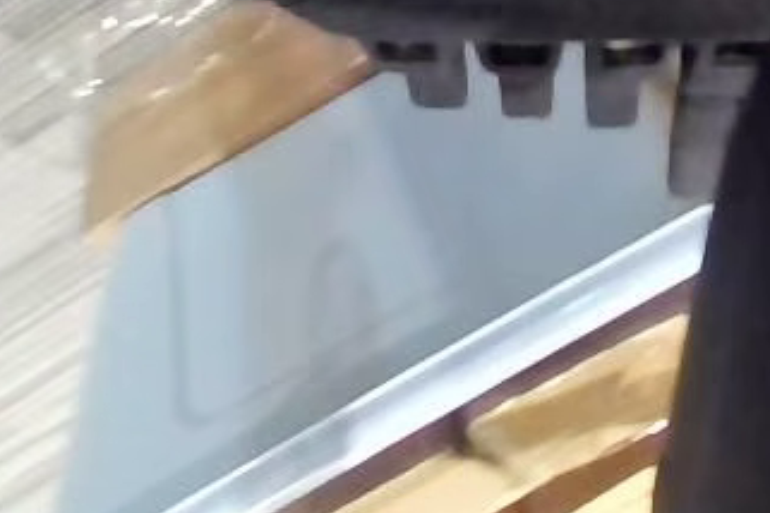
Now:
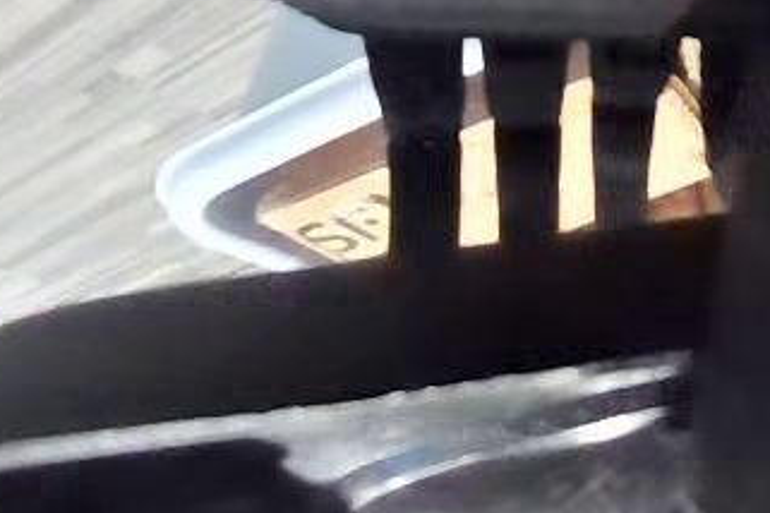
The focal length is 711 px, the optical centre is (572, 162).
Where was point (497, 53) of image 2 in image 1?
on the gripper
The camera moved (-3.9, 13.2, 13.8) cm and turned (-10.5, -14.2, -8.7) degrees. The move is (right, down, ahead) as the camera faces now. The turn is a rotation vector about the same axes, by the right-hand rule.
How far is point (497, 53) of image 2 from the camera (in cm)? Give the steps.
Same point in image 1: it moves with the camera, so can't triangulate
Depth by eye ≈ 11.5 cm
